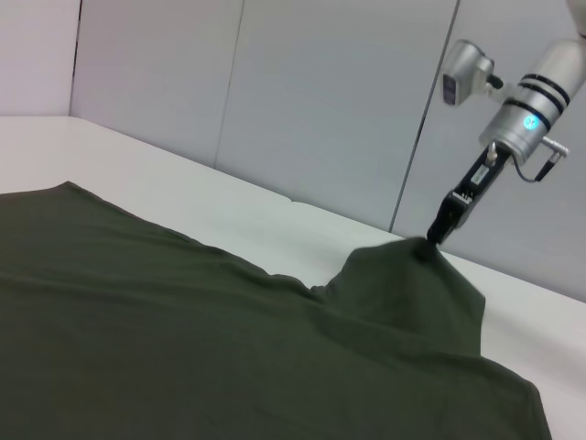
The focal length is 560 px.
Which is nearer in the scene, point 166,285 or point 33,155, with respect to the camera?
point 166,285

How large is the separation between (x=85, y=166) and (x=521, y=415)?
2.367 ft

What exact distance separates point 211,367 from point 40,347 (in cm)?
13.3

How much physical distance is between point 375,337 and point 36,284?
326 mm

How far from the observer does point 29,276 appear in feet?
1.759

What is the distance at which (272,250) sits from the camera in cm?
73.9

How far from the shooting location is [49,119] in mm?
1146

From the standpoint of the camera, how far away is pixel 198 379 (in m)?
0.439

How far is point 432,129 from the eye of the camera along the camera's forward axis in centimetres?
87.7

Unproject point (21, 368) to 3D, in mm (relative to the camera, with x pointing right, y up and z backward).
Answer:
(-192, -105, -409)

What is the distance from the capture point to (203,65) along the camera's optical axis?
104.2 centimetres

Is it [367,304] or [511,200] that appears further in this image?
[511,200]

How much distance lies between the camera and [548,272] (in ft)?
2.782

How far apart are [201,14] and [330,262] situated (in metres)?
0.556

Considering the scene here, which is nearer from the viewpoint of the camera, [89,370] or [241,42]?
[89,370]

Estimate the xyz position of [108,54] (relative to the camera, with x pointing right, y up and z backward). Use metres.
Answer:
(-0.360, 0.341, -1.136)

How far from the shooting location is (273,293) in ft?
1.991

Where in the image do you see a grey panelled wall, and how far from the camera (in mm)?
(320, 101), 951 mm
